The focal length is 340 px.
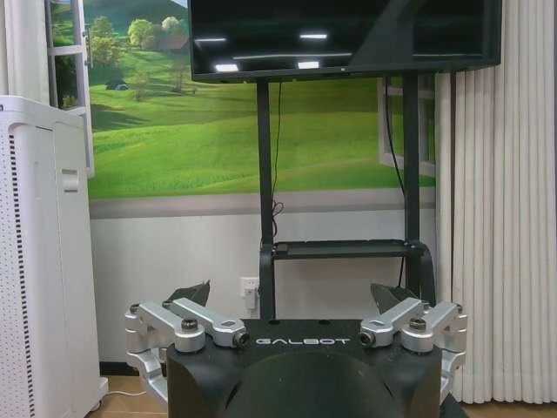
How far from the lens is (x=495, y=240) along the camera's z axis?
1.15 meters

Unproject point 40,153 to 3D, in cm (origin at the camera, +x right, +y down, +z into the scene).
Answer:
(-66.6, -16.5, 96.5)

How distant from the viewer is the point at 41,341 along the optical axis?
957mm

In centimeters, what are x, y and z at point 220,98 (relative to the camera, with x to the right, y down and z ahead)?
(-21.3, -45.1, 135.9)

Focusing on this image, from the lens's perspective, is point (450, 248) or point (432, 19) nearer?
point (432, 19)

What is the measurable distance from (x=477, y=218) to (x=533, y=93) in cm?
44.4

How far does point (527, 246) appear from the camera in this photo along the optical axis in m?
1.14

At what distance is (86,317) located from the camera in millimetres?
1159

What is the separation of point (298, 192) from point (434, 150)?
1.781ft

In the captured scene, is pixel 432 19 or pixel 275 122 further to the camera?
pixel 275 122

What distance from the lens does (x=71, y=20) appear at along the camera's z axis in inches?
54.95

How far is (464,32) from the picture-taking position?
104.2 cm

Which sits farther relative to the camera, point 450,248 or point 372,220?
point 372,220

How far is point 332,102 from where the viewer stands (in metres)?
1.32

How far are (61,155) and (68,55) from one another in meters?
0.63

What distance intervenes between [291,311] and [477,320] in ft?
2.20

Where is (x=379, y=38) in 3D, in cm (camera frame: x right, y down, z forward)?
(32.8, -54.0, 105.7)

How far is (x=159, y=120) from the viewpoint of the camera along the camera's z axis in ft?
4.56

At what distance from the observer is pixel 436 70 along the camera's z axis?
1090 millimetres

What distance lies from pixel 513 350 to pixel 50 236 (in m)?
1.55

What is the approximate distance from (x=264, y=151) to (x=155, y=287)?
0.75 metres
